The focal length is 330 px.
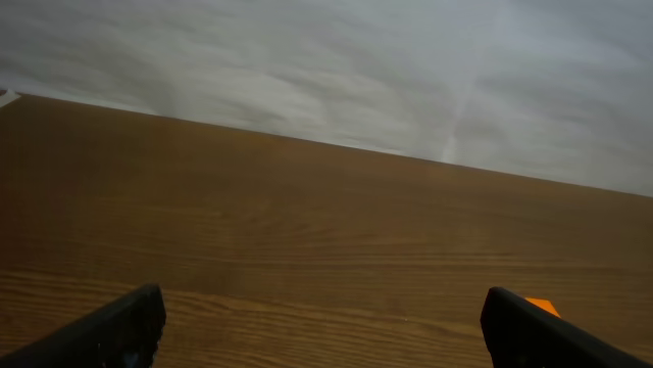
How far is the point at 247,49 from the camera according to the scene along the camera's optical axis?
57.0 centimetres

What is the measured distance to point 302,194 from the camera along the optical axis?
478 mm

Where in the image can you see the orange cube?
(543, 306)

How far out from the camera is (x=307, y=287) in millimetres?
334

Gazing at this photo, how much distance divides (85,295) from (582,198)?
2.594 ft

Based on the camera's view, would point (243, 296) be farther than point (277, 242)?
No

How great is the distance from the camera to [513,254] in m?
0.438

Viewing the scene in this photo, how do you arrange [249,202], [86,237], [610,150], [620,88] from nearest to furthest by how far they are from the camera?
1. [86,237]
2. [249,202]
3. [620,88]
4. [610,150]

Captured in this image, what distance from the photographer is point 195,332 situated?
0.903 feet

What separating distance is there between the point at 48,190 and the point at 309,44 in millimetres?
431

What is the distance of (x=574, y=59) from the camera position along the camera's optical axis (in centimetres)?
56.0

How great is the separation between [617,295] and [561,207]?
220mm

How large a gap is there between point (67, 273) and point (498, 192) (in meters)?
0.628

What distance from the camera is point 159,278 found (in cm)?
31.7

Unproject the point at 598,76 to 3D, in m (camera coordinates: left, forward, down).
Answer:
(-0.489, 0.573, -0.190)

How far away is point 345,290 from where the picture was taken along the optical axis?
0.337 m

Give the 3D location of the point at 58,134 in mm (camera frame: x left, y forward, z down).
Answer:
(412, 519, -80)
